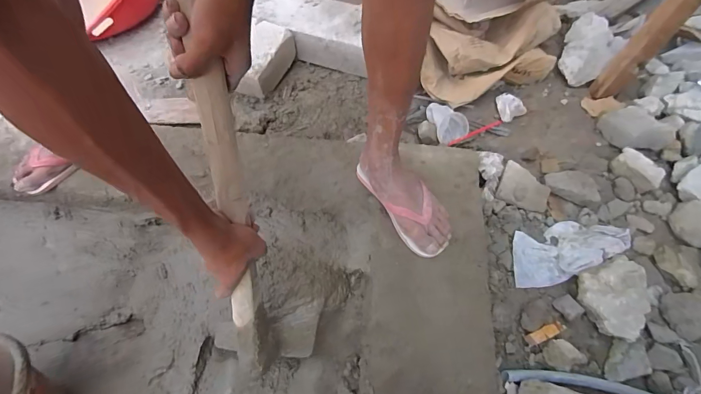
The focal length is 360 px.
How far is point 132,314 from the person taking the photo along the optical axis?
0.693 metres

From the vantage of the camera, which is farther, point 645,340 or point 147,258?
point 147,258

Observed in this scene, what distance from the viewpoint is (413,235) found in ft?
2.136

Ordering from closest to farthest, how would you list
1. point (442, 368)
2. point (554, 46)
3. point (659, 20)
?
point (442, 368) → point (659, 20) → point (554, 46)

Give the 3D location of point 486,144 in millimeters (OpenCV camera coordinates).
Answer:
(337, -129, 896)

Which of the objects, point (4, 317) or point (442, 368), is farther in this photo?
point (4, 317)

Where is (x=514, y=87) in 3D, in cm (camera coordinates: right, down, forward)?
(44.6, -29.7, 98.6)

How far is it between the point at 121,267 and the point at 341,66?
2.458 ft

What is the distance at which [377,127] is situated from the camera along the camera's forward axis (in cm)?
61.0

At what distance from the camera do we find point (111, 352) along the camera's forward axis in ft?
2.178

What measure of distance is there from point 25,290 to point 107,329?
0.200 m

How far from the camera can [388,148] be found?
625 millimetres

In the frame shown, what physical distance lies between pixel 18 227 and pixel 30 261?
0.096 meters

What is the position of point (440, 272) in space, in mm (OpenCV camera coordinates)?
(158, 132, 635)

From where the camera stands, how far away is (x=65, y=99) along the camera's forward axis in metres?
0.243

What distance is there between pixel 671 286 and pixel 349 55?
0.881 m

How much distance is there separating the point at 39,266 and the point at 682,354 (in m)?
1.209

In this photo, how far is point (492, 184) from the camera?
79.0cm

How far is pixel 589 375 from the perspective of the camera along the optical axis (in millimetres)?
584

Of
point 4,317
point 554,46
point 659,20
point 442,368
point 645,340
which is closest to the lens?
point 442,368

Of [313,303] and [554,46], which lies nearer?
[313,303]

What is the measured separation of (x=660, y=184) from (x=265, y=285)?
826mm

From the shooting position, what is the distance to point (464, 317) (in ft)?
1.930
